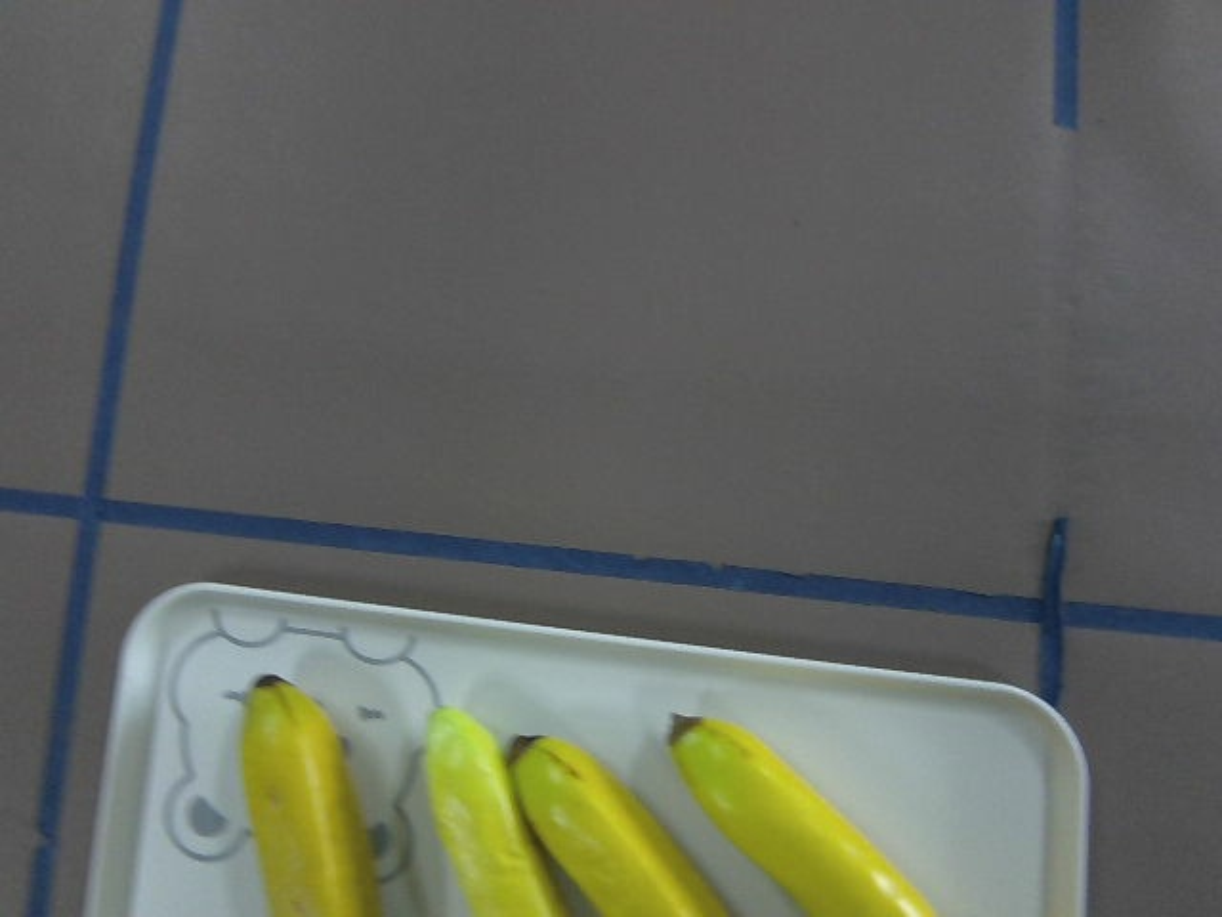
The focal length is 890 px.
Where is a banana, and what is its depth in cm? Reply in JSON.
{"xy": [774, 816], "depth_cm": 31.9}
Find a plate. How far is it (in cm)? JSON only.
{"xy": [961, 772], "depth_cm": 34.7}
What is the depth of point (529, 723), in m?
0.359
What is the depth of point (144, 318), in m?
0.393
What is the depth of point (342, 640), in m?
0.366
